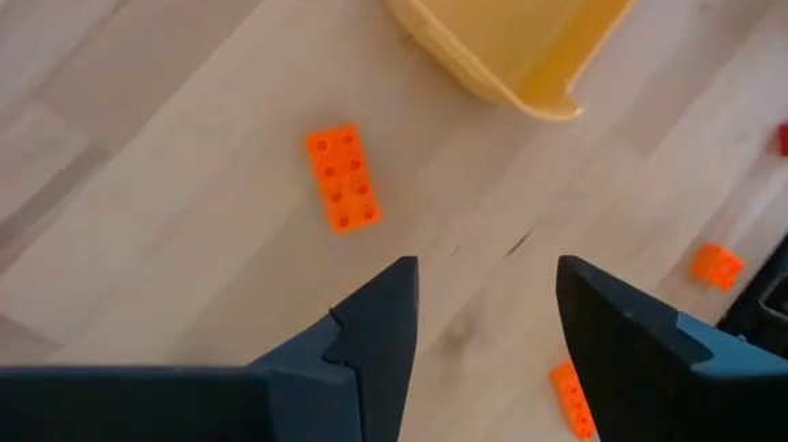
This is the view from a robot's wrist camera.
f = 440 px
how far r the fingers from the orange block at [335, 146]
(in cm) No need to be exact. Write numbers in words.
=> eighteen centimetres
